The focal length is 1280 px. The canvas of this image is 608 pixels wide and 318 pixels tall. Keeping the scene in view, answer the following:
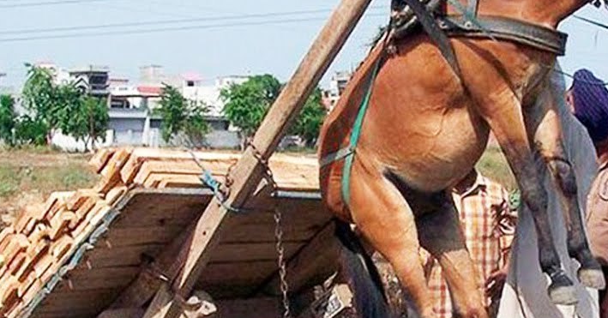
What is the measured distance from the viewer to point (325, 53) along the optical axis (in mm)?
4346

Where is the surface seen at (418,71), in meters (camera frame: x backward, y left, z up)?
(-4.23, -0.38, 0.29)

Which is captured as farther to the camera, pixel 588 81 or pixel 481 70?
pixel 588 81

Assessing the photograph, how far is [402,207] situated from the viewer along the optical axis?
4.40 m

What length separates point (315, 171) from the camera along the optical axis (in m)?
5.62

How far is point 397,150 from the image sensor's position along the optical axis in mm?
4350

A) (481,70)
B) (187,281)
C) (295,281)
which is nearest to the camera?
(481,70)

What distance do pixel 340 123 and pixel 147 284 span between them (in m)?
1.24

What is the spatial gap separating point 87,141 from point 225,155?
75.0 meters

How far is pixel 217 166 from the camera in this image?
523 cm

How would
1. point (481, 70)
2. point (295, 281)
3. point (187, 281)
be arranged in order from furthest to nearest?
point (295, 281) > point (187, 281) > point (481, 70)

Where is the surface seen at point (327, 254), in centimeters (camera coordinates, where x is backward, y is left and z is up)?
(-595, -11, -44)

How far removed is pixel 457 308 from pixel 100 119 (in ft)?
253

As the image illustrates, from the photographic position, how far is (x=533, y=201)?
4.11 metres

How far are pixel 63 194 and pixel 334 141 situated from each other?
1.29 metres

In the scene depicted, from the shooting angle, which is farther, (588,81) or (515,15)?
(588,81)

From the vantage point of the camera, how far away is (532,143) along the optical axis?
4.21m

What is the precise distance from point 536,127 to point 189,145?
200 cm

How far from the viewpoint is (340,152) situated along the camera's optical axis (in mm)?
4624

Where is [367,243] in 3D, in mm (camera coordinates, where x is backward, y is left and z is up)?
(-4647, -231, -308)

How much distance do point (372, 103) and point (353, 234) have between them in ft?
2.18

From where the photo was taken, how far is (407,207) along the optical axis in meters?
4.41

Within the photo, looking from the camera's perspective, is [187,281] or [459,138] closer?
[459,138]
